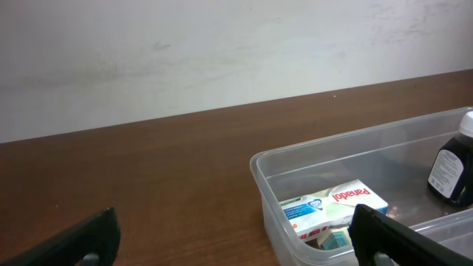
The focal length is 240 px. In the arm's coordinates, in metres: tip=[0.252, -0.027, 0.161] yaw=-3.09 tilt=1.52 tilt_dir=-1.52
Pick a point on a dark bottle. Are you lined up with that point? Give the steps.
Dark bottle: at (451, 177)
Where the gripper would land if it went straight down: below the picture
Gap right in the picture ≈ 0.246 m
Gap up in the picture ≈ 0.156 m
Picture right, in the arm's axes = (cos(yaw), sin(yaw)) = (cos(-3.09), sin(-3.09)) = (-0.999, -0.052)
Picture up, in the arm's axes = (-sin(yaw), cos(yaw)) = (0.052, -0.999)
Move = gap right × picture right + gap up × picture up = 0.246 × (-0.999, -0.052) + 0.156 × (0.052, -0.999) = (-0.238, -0.169) m
New position = tip + move = (0.252, -0.027) + (-0.238, -0.169) = (0.014, -0.196) m
Length of the move = √((-0.238)² + (-0.169)²) = 0.292 m
Lined up (within 0.02 m)? 0.292 ≥ 0.02, so no
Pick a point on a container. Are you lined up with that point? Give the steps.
Container: at (383, 154)
Where the gripper would land if it went straight down: below the picture
Gap right in the picture ≈ 0.179 m
Gap up in the picture ≈ 0.187 m
Picture right, in the arm's axes = (cos(yaw), sin(yaw)) = (cos(-3.09), sin(-3.09)) = (-0.999, -0.052)
Picture up, in the arm's axes = (-sin(yaw), cos(yaw)) = (0.052, -0.999)
Move = gap right × picture right + gap up × picture up = 0.179 × (-0.999, -0.052) + 0.187 × (0.052, -0.999) = (-0.169, -0.196) m
New position = tip + move = (0.252, -0.027) + (-0.169, -0.196) = (0.083, -0.223) m
Length of the move = √((-0.169)² + (-0.196)²) = 0.259 m
Lined up (within 0.02 m)? 0.259 ≥ 0.02, so no
